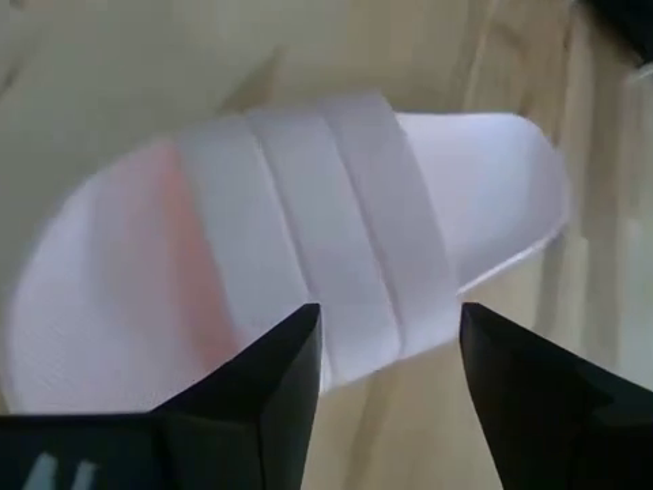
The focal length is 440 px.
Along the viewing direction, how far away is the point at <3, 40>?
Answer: about 15.4 centimetres
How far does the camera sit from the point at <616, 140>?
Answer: about 34.1 centimetres
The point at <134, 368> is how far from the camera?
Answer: about 13.7 centimetres
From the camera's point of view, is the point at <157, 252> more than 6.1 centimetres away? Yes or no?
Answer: yes
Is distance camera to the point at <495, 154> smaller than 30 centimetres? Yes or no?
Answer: yes
